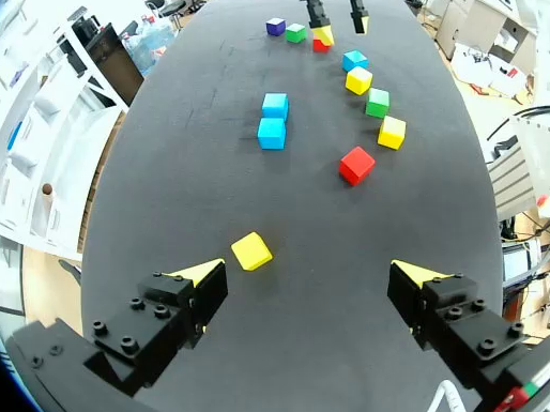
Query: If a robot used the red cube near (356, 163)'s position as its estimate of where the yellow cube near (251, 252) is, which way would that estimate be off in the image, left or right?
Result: Right
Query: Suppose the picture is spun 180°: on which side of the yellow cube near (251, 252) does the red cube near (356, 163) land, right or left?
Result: Left
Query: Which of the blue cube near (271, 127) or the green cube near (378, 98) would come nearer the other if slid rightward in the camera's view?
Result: The blue cube
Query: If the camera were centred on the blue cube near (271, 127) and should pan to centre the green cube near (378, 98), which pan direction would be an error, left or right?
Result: Left
